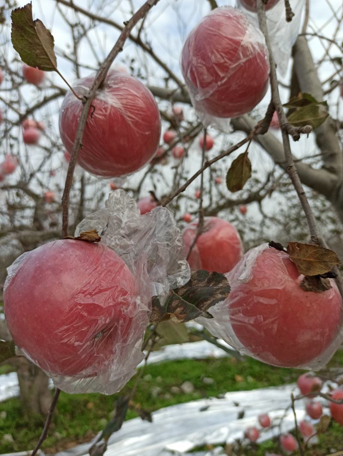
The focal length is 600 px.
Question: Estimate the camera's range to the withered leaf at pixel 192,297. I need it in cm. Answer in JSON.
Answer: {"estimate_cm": 39.7}

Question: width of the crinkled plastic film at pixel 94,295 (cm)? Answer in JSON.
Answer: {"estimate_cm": 9.1}

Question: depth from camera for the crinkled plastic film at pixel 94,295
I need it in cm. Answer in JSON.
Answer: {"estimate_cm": 38.4}

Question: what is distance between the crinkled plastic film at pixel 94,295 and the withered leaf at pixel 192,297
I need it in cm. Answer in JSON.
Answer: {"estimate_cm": 6.4}

